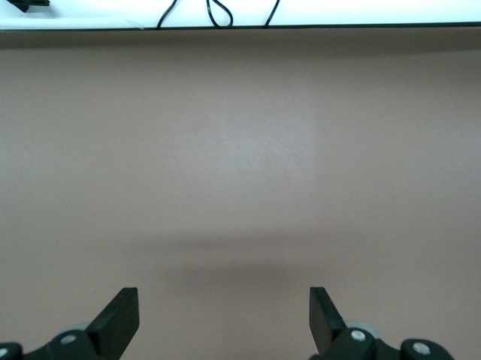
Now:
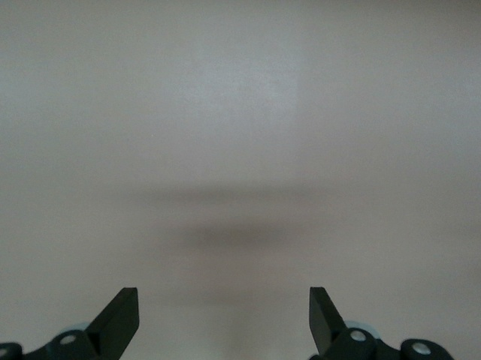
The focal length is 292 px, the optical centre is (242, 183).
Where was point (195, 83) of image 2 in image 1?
[219, 159]
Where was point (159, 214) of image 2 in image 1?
[185, 284]
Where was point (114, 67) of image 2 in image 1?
[146, 147]
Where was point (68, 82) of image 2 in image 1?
[104, 161]
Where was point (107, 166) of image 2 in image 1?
[136, 237]
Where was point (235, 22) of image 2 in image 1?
[255, 105]
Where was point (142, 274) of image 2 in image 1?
[166, 348]
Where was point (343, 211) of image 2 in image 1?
[367, 275]
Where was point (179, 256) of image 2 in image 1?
[205, 328]
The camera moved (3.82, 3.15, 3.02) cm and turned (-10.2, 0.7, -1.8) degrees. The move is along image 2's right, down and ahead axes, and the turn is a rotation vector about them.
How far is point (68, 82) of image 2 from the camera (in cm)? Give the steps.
Same point in image 1: (104, 161)
Lens distortion: small
Without the rotation = (104, 161) rotated by (10.2, -0.7, 1.8) degrees = (97, 103)
Disparity in x = 97 - 68 = 29 px
Pixels from centre = 97 - 242 = -145 px
Depth = (focal length * move right - pixels from centre * move ahead) / disparity = (292 * 3.82 - (-145) * 3.02) / 29 = (1115.44 - (-437.9)) / 29 = 1553.34 / 29 = 53.6 cm
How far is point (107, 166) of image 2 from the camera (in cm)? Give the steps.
Same point in image 1: (136, 237)
Lens distortion: small
Without the rotation = (136, 237) rotated by (10.2, -0.7, 1.8) degrees = (133, 181)
Disparity in x = 133 - 107 = 26 px
Pixels from centre = 133 - 242 = -109 px
Depth = (focal length * move right - pixels from centre * move ahead) / disparity = (292 * 3.82 - (-109) * 3.02) / 26 = (1115.44 - (-329.18)) / 26 = 1444.62 / 26 = 55.6 cm
